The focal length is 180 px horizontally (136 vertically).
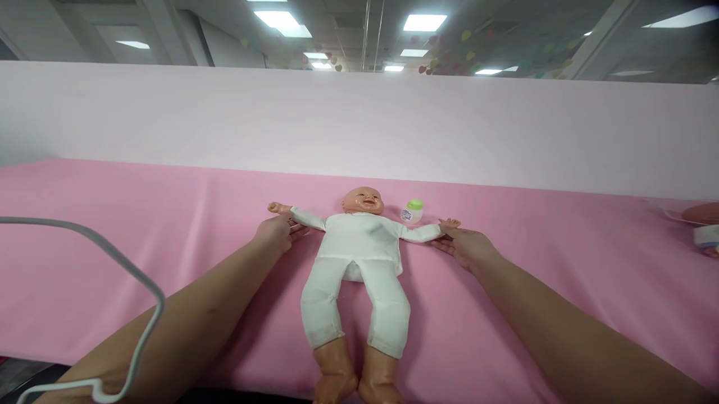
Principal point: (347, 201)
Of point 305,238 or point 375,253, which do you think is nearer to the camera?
point 375,253

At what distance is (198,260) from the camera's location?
1.220 feet

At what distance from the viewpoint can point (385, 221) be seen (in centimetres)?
41.2

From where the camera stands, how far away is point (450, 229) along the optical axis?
1.213 feet

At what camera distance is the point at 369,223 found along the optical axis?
0.394 metres

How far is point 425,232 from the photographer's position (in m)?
0.402

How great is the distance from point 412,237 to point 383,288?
0.186 m

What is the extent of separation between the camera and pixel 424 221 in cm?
55.5

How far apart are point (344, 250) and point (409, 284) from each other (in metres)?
0.145

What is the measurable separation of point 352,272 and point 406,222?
0.253m

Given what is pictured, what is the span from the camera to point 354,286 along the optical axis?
12.62 inches

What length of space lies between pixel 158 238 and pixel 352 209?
0.467 metres

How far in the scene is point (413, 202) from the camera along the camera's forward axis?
46.5 centimetres

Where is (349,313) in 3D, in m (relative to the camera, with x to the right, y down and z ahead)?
(0.003, 0.233, 0.280)

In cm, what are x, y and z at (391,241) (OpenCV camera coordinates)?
(9.2, 11.2, 37.6)

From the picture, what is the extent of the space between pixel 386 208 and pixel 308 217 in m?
0.249

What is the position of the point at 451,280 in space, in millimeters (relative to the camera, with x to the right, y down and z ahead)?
(193, 195, 333)

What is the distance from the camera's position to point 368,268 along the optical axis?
0.948 ft

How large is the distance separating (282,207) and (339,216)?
144 mm
